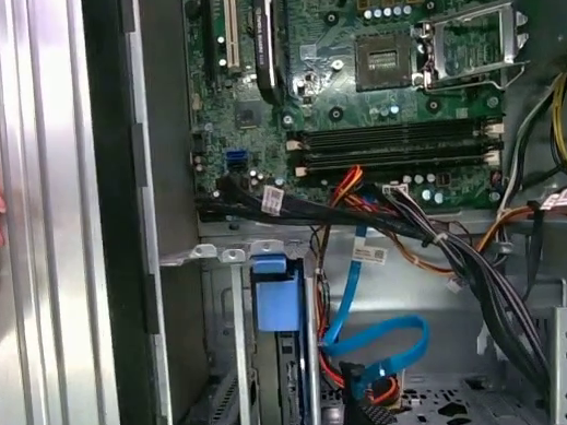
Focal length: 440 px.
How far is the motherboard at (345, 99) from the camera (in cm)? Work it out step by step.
True span ≈ 24.5 cm
Edges: (190, 99), (503, 99)
Span in the image = 503 − 190 = 313 px
Depth = focal length × true span ÷ span in the image = 440 × 24.5 ÷ 313 = 34.4 cm
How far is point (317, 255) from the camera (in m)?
0.312
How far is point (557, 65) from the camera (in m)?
0.293
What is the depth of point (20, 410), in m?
0.439
